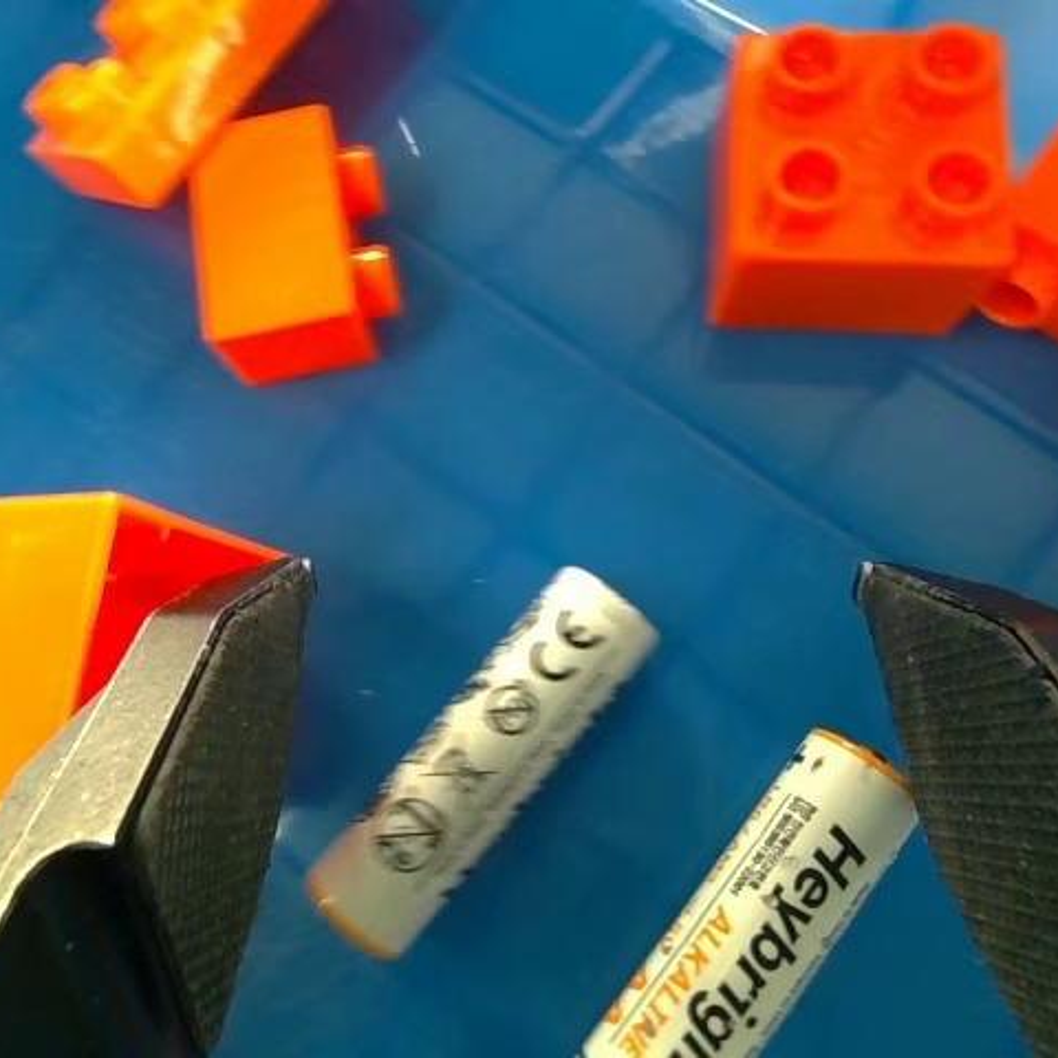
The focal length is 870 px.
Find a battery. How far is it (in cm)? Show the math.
Pixel: (452, 794)
Edges: (341, 929), (619, 595)
Apparent size = sqrt((619 - 341)^2 + (929 - 595)^2) = 435 px
Actual size: about 5.0 cm
Distance = focal length * actual size / apparent size = 870 * 5.0 / 435 = 10.0 cm
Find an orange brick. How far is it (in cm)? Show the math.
Pixel: (289, 292)
Edges: (269, 114), (310, 371)
Apparent size = sqrt((310 - 269)^2 + (371 - 114)^2) = 260 px
Actual size: about 3.7 cm
Distance = focal length * actual size / apparent size = 870 * 3.7 / 260 = 12.4 cm
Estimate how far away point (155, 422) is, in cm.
12.9
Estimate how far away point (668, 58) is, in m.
0.132
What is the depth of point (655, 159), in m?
0.128
